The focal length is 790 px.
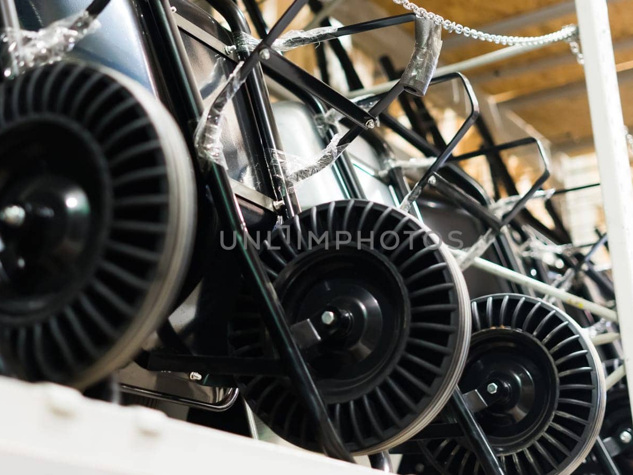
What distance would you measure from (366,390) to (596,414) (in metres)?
0.54

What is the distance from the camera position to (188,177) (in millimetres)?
605

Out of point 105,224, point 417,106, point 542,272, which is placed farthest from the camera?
point 417,106

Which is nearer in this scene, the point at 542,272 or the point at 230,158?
the point at 230,158

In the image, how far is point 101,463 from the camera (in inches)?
17.8

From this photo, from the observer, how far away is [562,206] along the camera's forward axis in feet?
12.4

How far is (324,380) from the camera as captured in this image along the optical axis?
920mm

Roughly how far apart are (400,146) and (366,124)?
6.66 feet

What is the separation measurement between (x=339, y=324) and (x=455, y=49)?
2033mm

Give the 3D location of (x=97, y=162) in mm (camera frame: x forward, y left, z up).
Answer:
(584, 160, 55)

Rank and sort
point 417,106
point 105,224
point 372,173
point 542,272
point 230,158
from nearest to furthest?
point 105,224, point 230,158, point 372,173, point 542,272, point 417,106

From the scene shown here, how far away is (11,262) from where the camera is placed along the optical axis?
60 centimetres

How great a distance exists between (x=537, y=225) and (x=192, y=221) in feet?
6.60

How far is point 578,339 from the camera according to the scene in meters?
1.30

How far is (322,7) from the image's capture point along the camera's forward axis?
2344 millimetres

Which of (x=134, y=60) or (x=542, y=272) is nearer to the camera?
(x=134, y=60)

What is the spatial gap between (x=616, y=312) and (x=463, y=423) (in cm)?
40

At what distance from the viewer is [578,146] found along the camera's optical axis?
3396mm

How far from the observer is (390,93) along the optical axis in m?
1.05

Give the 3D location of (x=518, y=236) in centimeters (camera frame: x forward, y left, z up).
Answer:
(250, -64, 0)

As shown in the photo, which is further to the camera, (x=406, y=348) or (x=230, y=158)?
(x=230, y=158)

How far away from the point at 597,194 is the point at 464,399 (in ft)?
9.53

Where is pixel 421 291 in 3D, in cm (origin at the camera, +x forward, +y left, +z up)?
(89, -12, -6)
